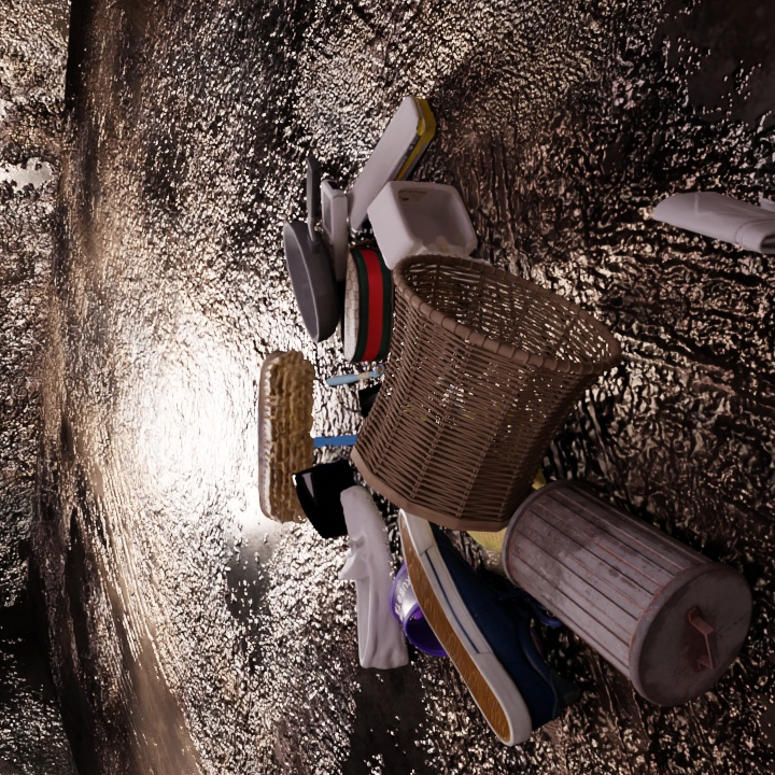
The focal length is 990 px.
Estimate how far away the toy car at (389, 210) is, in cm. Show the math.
Edges: (391, 181), (391, 228)
Actual size across the line of sight ~ 6.1 cm
Size in the image = 228 - 181 = 47 px
Depth = focal length * actual size / size in the image = 990 * 6.1 / 47 = 128.5 cm
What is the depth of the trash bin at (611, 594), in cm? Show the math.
Edges: (504, 531), (736, 657)
Actual size across the line of sight ~ 23.6 cm
Size in the image = sqrt((736 - 504)**2 + (657 - 531)**2) = 264 px
Depth = focal length * actual size / size in the image = 990 * 23.6 / 264 = 88.5 cm
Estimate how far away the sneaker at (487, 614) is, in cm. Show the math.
Edges: (401, 510), (535, 729)
Actual size across the line of sight ~ 27.8 cm
Size in the image = sqrt((535 - 401)**2 + (729 - 510)**2) = 257 px
Depth = focal length * actual size / size in the image = 990 * 27.8 / 257 = 107.1 cm
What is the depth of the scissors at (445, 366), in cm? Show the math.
Edges: (446, 333), (449, 406)
Actual size across the line of sight ~ 8.6 cm
Size in the image = sqrt((449 - 446)**2 + (406 - 333)**2) = 73 px
Depth = focal length * actual size / size in the image = 990 * 8.6 / 73 = 116.6 cm
